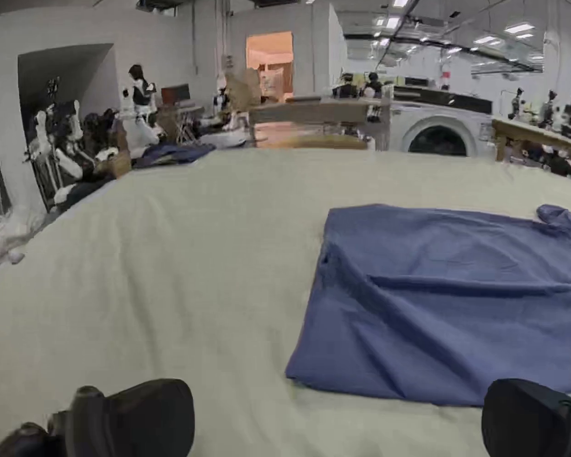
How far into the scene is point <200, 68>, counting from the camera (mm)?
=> The depth is 5096 millimeters.
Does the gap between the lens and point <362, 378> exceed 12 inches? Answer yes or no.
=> No
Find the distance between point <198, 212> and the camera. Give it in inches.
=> Roughly 19 inches from the viewpoint.
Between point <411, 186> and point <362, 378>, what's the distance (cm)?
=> Around 49 centimeters, point to point.
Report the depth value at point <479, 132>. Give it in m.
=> It's 1.09 meters away.
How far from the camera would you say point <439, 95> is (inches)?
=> Point <439, 95> sits about 42 inches away.
